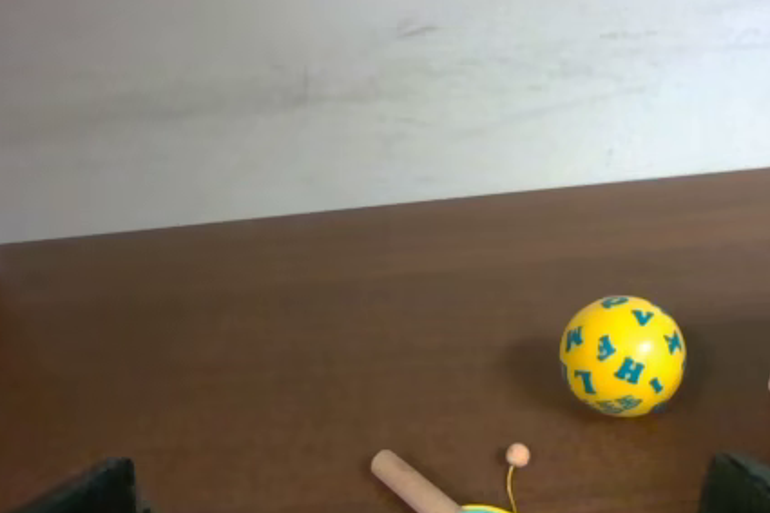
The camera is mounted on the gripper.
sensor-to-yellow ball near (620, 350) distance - 0.31 m
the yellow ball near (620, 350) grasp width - 0.07 m
